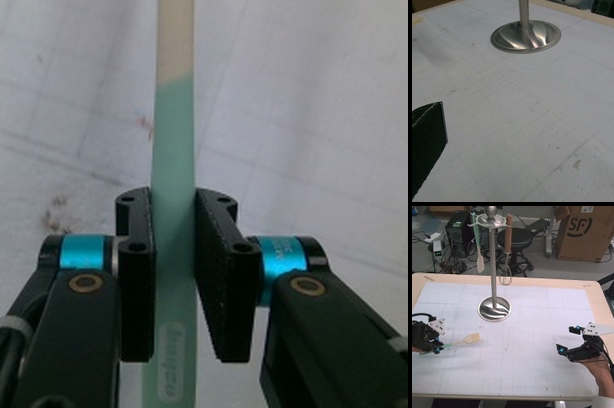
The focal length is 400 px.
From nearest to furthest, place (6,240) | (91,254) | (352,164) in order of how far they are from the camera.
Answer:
(91,254)
(6,240)
(352,164)

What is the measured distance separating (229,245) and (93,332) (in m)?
0.033

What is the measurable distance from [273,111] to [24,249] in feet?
0.394

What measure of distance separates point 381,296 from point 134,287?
141mm

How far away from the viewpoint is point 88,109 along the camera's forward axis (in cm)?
15.9

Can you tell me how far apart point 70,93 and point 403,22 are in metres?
0.141

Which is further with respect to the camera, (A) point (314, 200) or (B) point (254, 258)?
(A) point (314, 200)

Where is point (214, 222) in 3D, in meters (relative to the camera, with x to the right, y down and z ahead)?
(0.002, 0.004, 0.088)

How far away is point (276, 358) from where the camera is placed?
7.2 centimetres

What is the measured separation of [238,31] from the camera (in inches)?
6.59

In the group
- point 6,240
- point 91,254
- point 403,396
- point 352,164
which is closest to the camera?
point 403,396

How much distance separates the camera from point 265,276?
3.06 inches

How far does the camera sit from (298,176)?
6.86 inches

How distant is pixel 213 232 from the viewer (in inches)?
3.42

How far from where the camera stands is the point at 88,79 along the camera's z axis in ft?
0.519

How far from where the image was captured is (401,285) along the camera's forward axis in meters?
0.183

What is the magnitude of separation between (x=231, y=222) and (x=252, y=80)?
98 millimetres

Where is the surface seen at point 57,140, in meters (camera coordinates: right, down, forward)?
(-0.062, -0.027, 0.158)

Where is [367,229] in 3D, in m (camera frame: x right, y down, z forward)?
(0.067, 0.011, 0.180)

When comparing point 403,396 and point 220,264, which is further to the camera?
point 220,264

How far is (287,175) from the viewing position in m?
0.174

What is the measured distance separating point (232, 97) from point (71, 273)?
120 mm

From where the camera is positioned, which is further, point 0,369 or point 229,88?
point 229,88
